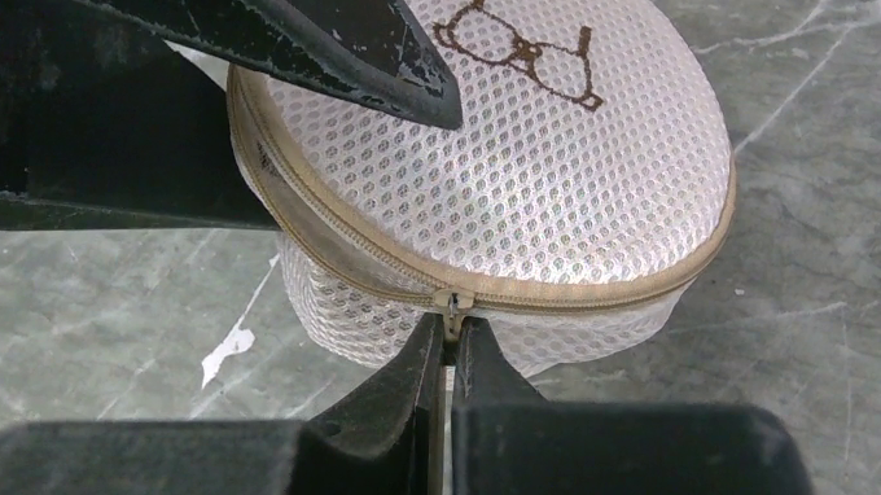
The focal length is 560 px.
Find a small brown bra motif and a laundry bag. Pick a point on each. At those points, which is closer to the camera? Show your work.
Small brown bra motif: pixel (521, 52), depth: about 17.1 cm
Laundry bag: pixel (537, 220), depth: about 14.6 cm
Comparison: 14.6 < 17.1
Answer: laundry bag
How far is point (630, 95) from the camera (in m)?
0.180
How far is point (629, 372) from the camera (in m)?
0.254
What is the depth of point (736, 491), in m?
0.031
